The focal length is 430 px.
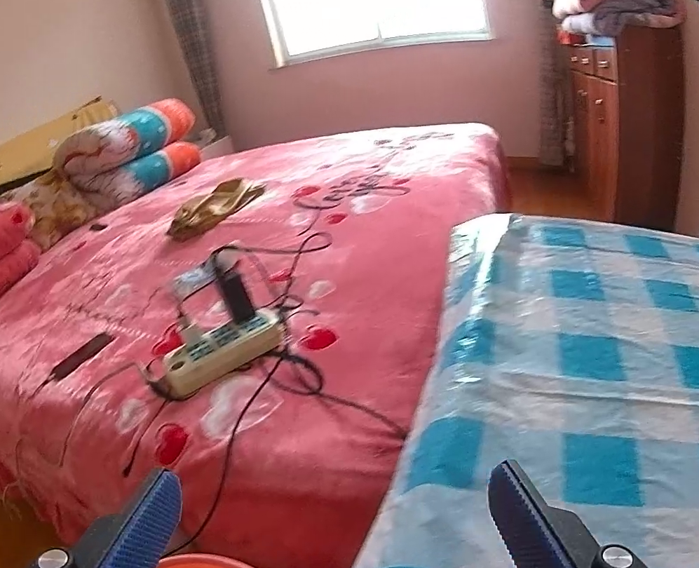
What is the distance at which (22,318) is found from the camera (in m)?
0.97

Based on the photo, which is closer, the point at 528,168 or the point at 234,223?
the point at 234,223

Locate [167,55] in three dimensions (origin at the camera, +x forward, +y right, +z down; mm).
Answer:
(2708, -1319, -1775)

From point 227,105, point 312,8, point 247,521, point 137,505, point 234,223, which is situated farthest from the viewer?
point 227,105

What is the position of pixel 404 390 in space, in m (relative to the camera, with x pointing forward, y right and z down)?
(0.455, 0.060, 0.115)

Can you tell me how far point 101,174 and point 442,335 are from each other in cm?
189.4

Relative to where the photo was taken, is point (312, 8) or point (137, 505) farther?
point (312, 8)

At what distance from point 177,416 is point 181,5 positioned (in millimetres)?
3097

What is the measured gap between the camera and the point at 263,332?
56.6 centimetres

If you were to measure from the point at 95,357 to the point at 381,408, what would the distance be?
541mm

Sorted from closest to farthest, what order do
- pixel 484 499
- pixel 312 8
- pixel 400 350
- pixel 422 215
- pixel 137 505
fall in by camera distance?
1. pixel 137 505
2. pixel 484 499
3. pixel 400 350
4. pixel 422 215
5. pixel 312 8

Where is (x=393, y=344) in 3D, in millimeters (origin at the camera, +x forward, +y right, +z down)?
(528, 55, 74)

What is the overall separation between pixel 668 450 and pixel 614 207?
5.427 ft

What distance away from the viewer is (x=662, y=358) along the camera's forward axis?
29.2 centimetres

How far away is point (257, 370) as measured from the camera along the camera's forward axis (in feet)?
1.74

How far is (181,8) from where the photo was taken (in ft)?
8.05

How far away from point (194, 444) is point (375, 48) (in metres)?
2.72

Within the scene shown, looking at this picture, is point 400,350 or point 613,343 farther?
point 400,350

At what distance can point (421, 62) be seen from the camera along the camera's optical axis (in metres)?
2.47

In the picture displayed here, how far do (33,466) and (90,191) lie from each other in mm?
1535

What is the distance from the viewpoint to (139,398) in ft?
1.76

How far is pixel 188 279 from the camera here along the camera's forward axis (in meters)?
0.83

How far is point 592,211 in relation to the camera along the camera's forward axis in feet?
6.28
